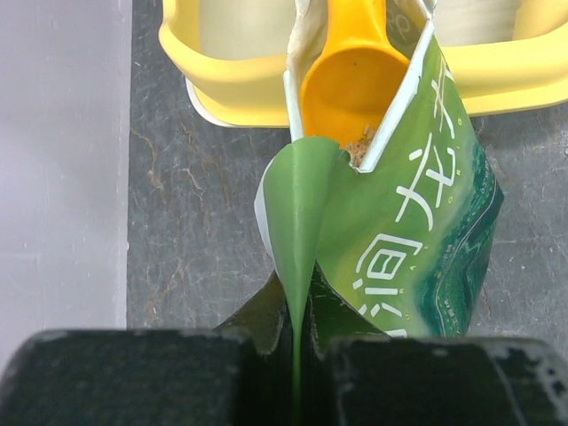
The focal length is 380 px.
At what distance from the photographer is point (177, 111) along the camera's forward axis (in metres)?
0.508

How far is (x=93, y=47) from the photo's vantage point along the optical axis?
52.0 centimetres

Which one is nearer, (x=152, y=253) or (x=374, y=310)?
(x=374, y=310)

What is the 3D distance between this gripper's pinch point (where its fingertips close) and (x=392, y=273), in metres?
0.065

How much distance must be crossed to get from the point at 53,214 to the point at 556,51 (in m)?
0.526

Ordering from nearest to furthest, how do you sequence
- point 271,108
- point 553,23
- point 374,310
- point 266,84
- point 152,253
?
point 374,310, point 553,23, point 266,84, point 271,108, point 152,253

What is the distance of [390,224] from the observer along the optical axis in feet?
0.560

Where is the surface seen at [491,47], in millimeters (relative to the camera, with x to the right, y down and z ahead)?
(134, -107, 239)

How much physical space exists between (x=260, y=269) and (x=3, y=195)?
0.966ft

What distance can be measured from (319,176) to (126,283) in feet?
1.687

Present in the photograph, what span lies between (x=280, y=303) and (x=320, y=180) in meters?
0.034

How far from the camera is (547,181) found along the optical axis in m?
0.309

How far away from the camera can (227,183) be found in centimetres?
46.6

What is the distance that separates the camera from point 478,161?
0.206 m

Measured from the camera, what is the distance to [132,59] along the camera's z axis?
0.549 metres

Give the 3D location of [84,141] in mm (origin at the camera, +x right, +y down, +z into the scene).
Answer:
(-259, -93, 512)

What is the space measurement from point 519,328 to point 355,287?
234mm

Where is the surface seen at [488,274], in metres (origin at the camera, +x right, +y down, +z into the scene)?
(0.181, 0.055, 0.329)

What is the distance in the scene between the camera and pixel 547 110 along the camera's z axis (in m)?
0.310

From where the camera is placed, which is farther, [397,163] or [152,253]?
[152,253]

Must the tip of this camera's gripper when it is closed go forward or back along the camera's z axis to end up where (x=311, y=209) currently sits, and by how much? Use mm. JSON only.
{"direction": "back", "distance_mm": 52}

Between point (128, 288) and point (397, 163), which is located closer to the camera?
point (397, 163)

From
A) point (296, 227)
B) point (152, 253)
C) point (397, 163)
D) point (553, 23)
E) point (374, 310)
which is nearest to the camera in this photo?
point (296, 227)

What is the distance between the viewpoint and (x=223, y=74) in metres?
0.298

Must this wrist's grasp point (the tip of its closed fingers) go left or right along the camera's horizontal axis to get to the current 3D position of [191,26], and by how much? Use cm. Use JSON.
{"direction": "left", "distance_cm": 8.4}

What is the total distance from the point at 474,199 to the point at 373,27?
0.116 meters

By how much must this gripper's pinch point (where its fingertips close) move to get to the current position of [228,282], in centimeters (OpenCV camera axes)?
(-7.2, 6.5, 31.5)
